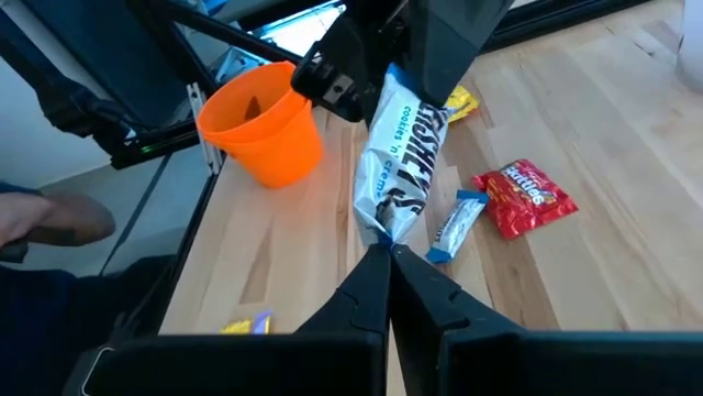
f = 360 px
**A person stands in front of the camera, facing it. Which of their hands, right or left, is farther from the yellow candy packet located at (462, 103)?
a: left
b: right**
b

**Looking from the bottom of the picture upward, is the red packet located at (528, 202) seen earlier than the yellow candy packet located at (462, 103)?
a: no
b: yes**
b

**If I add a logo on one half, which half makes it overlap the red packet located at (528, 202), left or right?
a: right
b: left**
a

